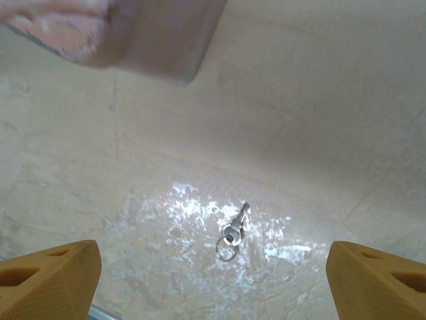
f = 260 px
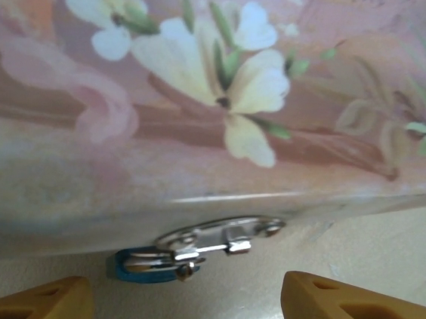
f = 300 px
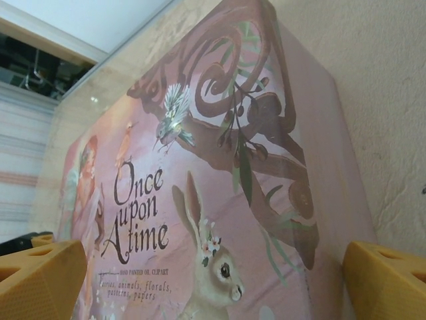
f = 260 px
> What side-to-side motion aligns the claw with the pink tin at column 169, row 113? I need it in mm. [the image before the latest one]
left: 2 mm
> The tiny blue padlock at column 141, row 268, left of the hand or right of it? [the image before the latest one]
left
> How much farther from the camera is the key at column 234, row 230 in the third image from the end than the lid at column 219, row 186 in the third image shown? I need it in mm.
79 mm
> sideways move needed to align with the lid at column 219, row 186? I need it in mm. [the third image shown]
right: 2 mm
